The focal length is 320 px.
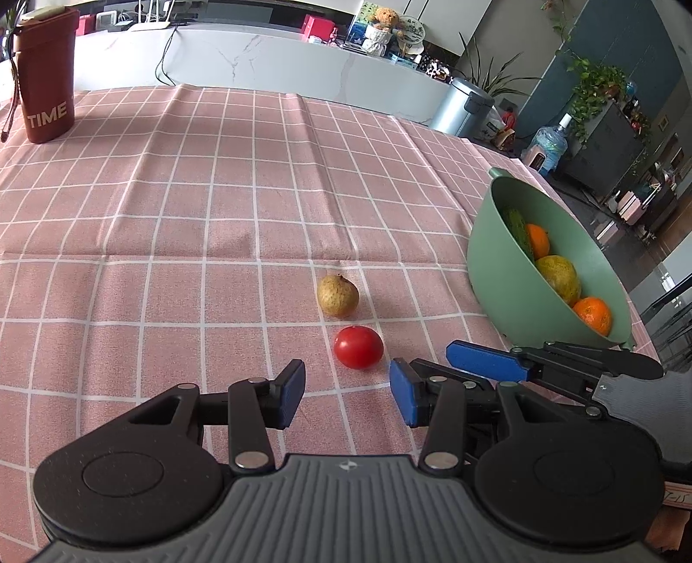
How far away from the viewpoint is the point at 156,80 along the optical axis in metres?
1.079

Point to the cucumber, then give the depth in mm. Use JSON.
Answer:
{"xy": [517, 228], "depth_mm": 281}

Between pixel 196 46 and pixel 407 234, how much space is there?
147.1cm

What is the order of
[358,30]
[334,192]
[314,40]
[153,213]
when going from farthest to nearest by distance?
1. [358,30]
2. [314,40]
3. [334,192]
4. [153,213]

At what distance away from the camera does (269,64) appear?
122.1 centimetres

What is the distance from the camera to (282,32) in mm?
1221

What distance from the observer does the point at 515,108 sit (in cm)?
197.4

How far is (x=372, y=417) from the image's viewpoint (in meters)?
0.179

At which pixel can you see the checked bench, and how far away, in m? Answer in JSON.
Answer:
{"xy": [172, 216], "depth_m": 0.215}

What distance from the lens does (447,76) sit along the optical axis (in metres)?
1.507

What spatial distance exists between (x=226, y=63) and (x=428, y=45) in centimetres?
117.6

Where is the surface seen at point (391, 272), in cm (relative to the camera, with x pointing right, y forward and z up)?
(3.5, 25.5, 1.3)

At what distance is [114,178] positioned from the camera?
0.217 m

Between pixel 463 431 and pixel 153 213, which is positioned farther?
pixel 153 213

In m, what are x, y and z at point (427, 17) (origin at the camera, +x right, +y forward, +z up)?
(0.461, 1.320, 1.556)

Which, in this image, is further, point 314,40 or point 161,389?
point 314,40

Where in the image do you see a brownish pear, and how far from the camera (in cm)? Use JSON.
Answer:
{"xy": [337, 296], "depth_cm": 19.8}

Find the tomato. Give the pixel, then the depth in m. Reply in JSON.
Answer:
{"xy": [358, 346], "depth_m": 0.182}

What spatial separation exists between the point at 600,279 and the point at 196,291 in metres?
0.387

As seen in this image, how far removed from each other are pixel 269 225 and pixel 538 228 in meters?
0.272

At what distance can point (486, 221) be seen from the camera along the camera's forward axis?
231mm
